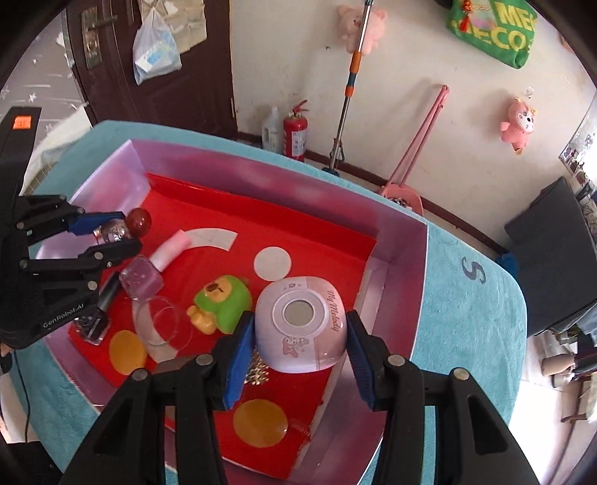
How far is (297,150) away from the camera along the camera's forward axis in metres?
1.141

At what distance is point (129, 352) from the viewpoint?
0.133 meters

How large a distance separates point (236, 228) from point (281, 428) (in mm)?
172

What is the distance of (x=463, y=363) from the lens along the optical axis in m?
0.163

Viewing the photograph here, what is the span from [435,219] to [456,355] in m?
1.245

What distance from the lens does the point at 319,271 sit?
191 millimetres

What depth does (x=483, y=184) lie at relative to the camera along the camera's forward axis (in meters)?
0.853

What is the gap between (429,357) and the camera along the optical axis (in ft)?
0.547

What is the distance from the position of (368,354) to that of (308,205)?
5.08 inches

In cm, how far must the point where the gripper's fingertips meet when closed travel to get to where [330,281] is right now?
6.6

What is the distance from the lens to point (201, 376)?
0.064m

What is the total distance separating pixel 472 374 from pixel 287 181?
0.251m

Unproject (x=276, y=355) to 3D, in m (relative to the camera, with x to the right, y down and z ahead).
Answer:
(-0.010, 0.044, 0.097)

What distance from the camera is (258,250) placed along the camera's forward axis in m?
0.199

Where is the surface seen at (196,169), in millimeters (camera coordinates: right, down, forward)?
(-96, -84, 187)

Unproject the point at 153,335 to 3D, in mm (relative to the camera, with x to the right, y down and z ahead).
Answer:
(-124, 66, 158)

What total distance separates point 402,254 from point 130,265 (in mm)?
236

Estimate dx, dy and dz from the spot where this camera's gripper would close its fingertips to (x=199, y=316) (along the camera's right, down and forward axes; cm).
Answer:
(-7.0, 0.3, 1.4)

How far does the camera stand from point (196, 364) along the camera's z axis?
2.69 inches

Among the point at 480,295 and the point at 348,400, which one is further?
the point at 480,295

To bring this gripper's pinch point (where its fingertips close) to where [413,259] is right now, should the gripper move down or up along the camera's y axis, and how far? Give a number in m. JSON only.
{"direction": "up", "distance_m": 0.036}

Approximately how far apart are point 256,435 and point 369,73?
113.2 cm

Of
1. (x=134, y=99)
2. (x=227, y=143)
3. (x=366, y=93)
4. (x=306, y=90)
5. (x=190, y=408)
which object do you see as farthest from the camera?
(x=306, y=90)

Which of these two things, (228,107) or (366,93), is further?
(228,107)

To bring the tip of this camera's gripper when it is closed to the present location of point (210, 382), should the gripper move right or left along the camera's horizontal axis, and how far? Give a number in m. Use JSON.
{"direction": "left", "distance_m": 0.032}

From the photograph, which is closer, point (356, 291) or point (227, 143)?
point (356, 291)

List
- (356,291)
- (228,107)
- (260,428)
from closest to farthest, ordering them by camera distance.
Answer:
1. (260,428)
2. (356,291)
3. (228,107)
